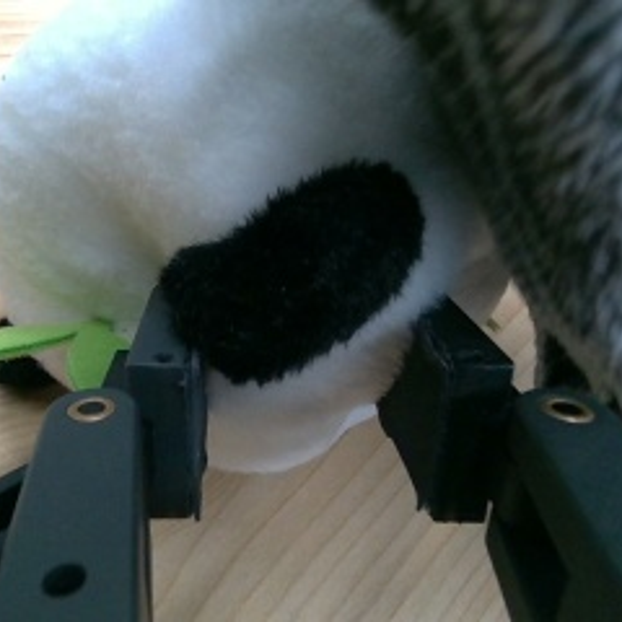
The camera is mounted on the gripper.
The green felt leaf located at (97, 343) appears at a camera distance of 11.5 centimetres.
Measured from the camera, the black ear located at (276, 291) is 9.8 centimetres away.
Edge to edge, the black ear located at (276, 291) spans 2.7 centimetres.
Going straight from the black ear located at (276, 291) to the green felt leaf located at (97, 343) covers 4.0 centimetres.
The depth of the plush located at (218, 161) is 9.7 centimetres.
